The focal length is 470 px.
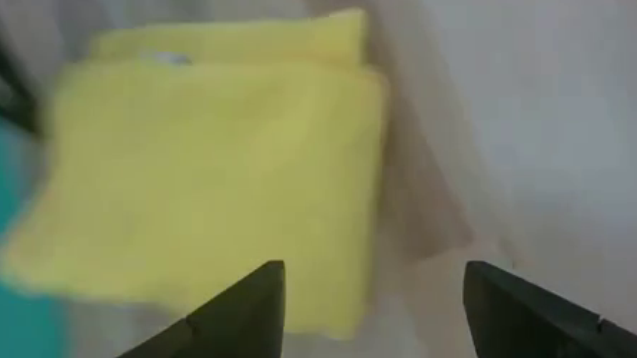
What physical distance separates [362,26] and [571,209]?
0.099m

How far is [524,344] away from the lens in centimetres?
7.7

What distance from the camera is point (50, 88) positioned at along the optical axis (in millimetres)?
249

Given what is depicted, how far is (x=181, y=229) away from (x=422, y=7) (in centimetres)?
12.1

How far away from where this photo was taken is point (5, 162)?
0.257 m

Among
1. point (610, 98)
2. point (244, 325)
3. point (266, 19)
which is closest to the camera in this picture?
point (244, 325)

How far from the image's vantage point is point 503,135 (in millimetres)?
161

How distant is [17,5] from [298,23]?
0.182m

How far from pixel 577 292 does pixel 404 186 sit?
2.65 inches

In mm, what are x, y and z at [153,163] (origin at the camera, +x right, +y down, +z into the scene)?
(-61, -5, 174)

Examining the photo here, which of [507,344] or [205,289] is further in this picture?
[205,289]

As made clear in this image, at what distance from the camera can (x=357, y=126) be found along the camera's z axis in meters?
0.159

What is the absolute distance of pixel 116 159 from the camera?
7.01 inches

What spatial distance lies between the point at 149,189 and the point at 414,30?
11.5 centimetres

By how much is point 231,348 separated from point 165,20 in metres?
0.195

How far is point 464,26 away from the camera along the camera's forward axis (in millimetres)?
170

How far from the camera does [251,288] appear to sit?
8.8 cm

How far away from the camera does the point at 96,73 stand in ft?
0.607

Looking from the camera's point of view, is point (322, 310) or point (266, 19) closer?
point (322, 310)

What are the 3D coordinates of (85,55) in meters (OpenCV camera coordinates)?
(-0.119, -0.063, 0.242)

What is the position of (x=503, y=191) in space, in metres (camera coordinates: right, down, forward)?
(0.064, 0.004, 0.159)

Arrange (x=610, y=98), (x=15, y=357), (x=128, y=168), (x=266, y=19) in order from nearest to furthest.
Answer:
(x=610, y=98)
(x=128, y=168)
(x=266, y=19)
(x=15, y=357)

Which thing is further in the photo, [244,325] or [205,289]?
[205,289]
